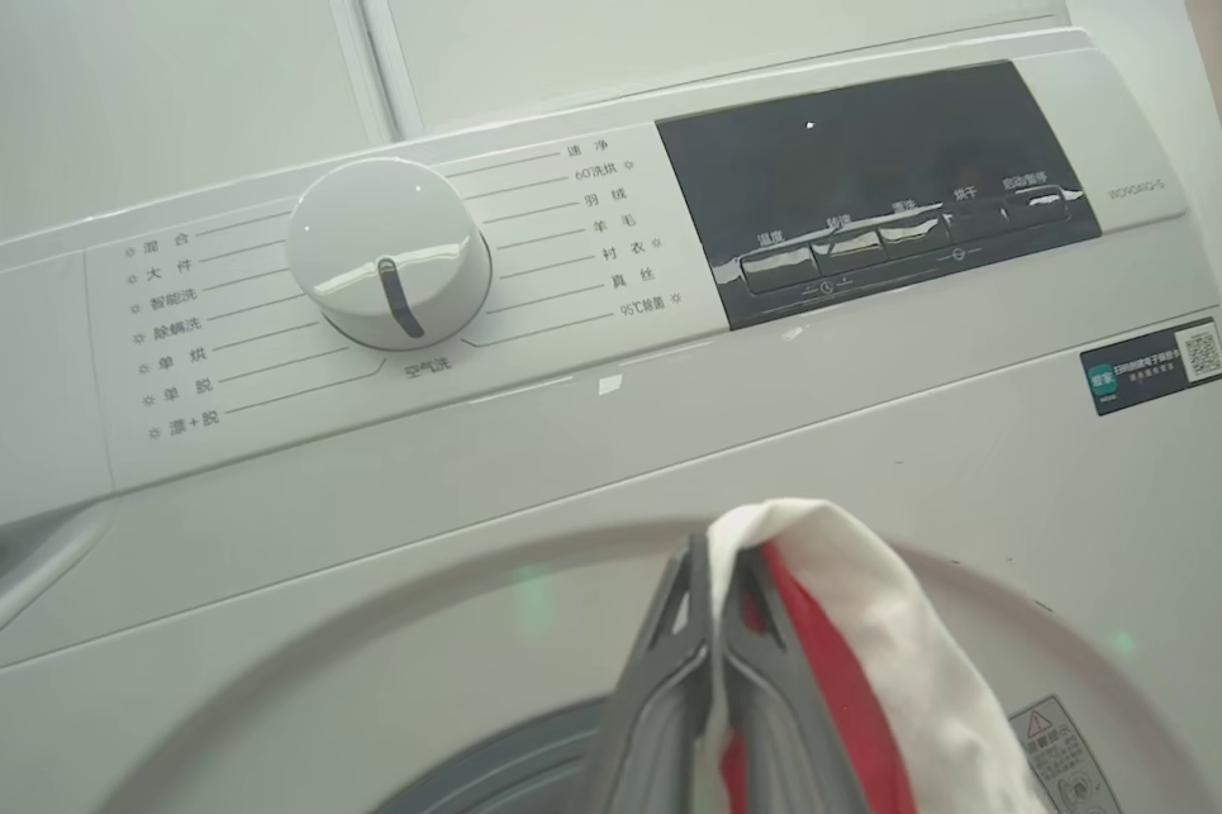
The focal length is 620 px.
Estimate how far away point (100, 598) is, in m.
0.165
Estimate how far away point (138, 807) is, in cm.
16.5
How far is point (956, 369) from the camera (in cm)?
19.4
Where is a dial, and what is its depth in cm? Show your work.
Pixel: (389, 255)
Opposite edges: (329, 172), (449, 338)
Apparent span = sqrt((449 - 329)^2 + (338 - 172)^2) = 205 px
True span: about 5.7 cm
Depth = focal length * true span / apparent span = 620 * 5.7 / 205 = 17.2 cm
